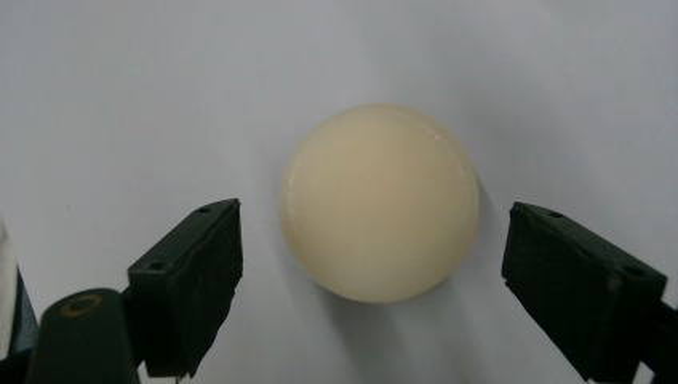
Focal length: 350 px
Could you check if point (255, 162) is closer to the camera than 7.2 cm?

no

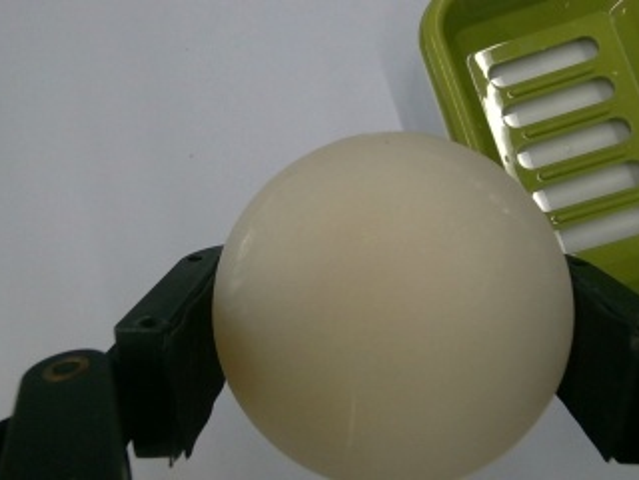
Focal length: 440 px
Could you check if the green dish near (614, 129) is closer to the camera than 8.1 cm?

no

